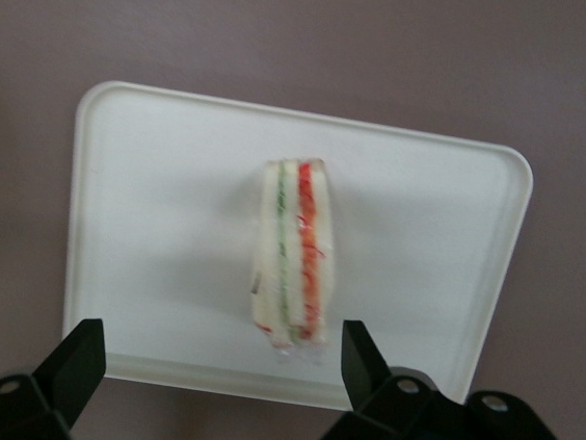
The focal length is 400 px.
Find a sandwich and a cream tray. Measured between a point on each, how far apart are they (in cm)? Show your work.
Sandwich: pixel (295, 258), depth: about 33.2 cm
Cream tray: pixel (161, 202), depth: about 34.9 cm
Difference in the image plane: about 12.3 cm
Depth difference = 34.9 - 33.2 = 1.7 cm
Distance = sqrt(difference in the image plane^2 + depth difference^2) = sqrt(12.3^2 + 1.7^2) = 12.4 cm
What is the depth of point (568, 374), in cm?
38.6
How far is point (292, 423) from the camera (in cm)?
39.7
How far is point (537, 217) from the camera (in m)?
0.353
